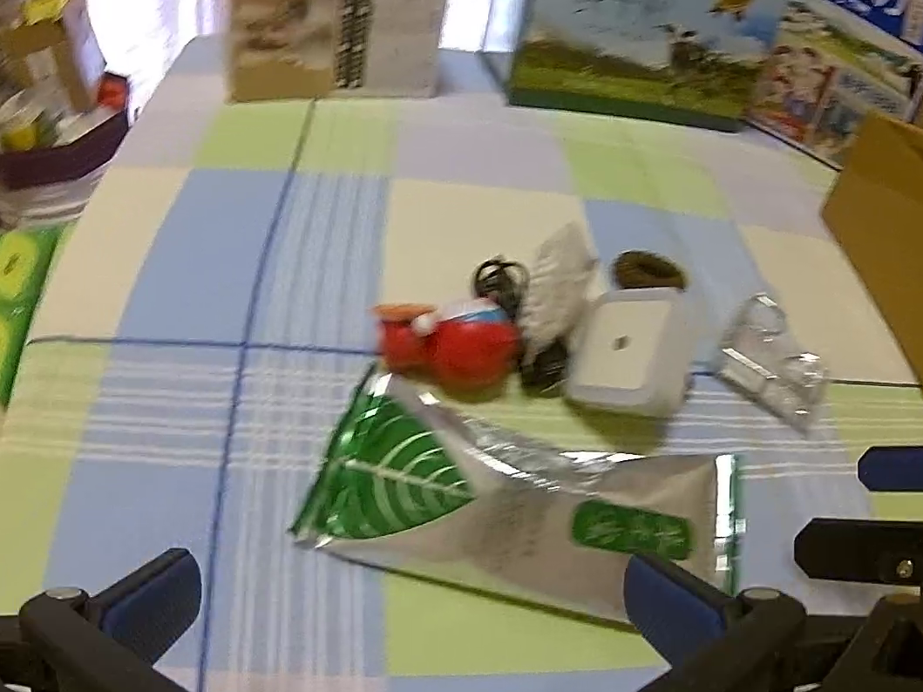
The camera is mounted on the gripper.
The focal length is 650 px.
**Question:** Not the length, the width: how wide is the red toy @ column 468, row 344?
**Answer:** 0.042 m

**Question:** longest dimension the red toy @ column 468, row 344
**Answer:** 0.069 m

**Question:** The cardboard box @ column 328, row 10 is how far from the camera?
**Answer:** 0.454 m

